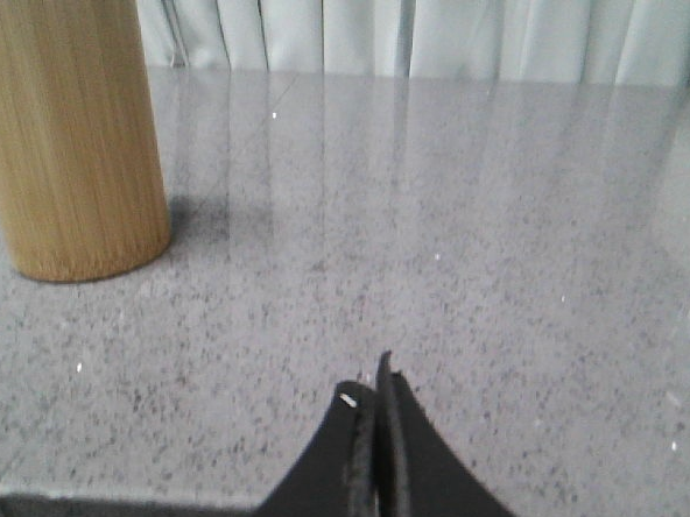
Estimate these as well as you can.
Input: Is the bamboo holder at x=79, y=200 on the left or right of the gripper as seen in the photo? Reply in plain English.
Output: Left, that's it.
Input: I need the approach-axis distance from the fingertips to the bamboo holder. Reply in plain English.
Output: The bamboo holder: 6.3 in.
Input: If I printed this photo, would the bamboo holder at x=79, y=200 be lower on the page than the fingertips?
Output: No.
